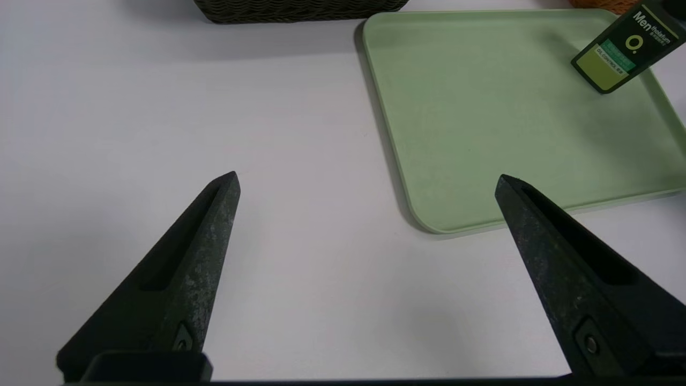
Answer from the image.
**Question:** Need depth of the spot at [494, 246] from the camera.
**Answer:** 13.3 inches

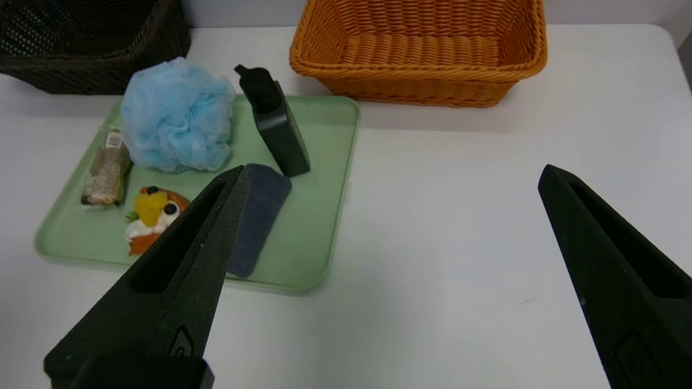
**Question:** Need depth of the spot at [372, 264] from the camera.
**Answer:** 15.7 inches

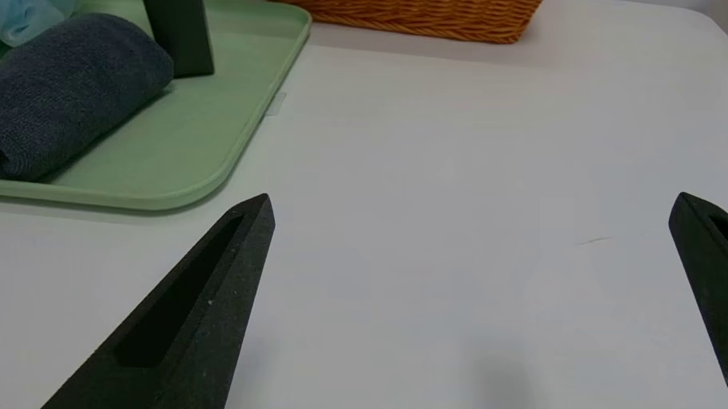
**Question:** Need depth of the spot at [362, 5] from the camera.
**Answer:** 17.5 inches

